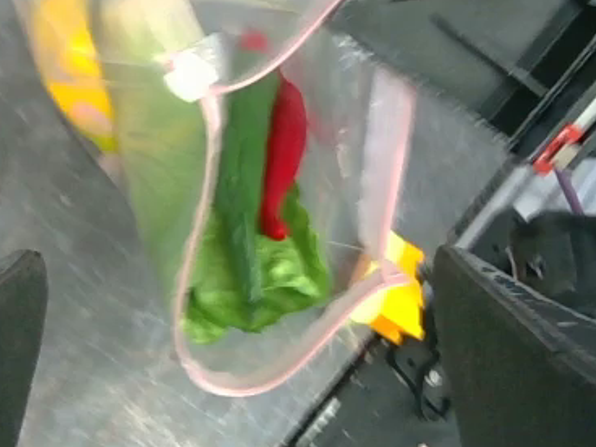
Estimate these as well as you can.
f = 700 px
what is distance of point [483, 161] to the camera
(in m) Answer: I'd say 0.655 metres.
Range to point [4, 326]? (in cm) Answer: Its depth is about 12.0 centimetres.
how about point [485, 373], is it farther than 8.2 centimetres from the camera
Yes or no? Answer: Yes.
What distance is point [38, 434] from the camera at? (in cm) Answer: About 42.1 centimetres.
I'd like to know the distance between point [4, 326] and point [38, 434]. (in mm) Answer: Somewhere around 337 millimetres.
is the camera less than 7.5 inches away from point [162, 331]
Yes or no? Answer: No.
